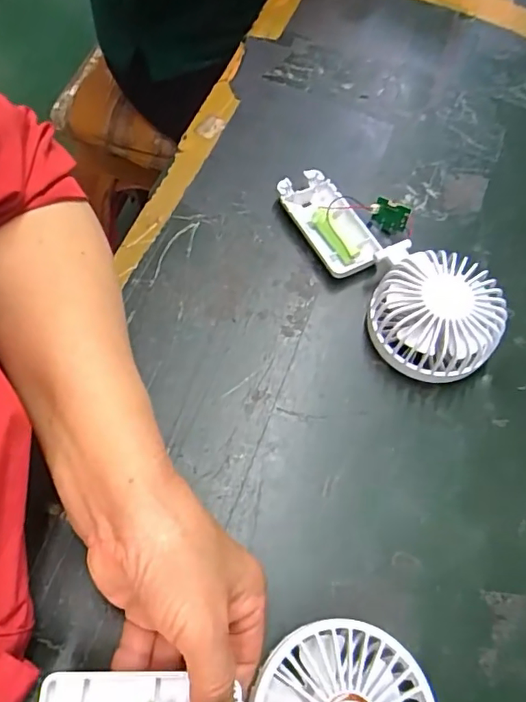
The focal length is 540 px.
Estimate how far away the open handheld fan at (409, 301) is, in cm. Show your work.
Endpoints: (277, 191), (506, 324)
Physical span ≈ 18.8 cm
Apparent span = sqrt((506 - 277)^2 + (324 - 191)^2) = 265 px
Depth = focal length * physical span / apparent span = 540 * 18.8 / 265 = 38.3 cm
